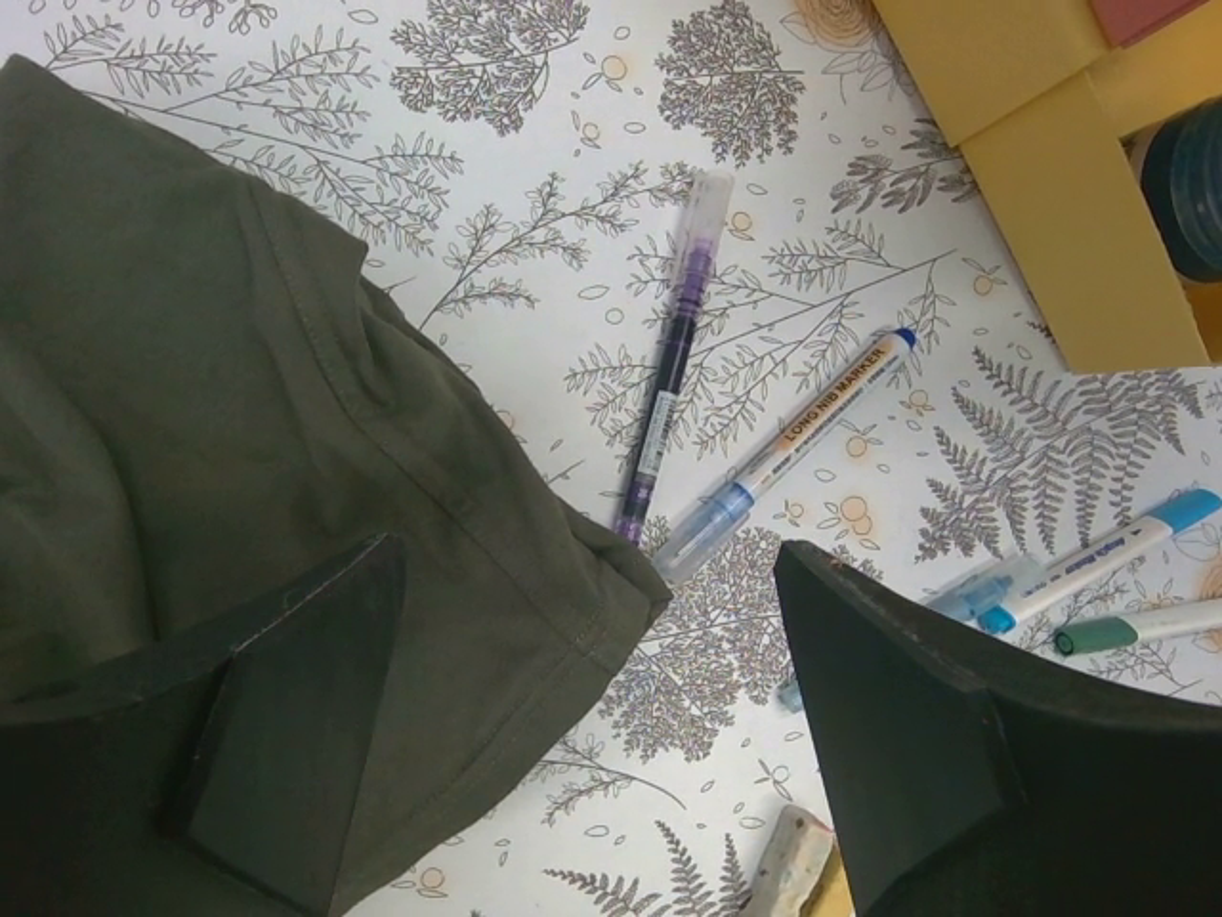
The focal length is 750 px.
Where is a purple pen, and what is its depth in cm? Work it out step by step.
Position in the image: (711, 191)
Opposite edges: (632, 538), (715, 172)
Apparent size = √((715 − 632)² + (538 − 172)²) = 375 px
Actual size ≈ 13.6 cm
Distance from the camera = focal length × actual size / apparent size = 750 × 13.6 / 375 = 27.2 cm
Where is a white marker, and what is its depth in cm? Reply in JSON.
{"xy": [1190, 507], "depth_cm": 31.6}
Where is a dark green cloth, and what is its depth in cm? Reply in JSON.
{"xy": [226, 411], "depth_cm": 21.6}
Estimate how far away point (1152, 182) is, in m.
0.27
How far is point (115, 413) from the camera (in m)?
0.21
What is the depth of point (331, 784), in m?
0.11
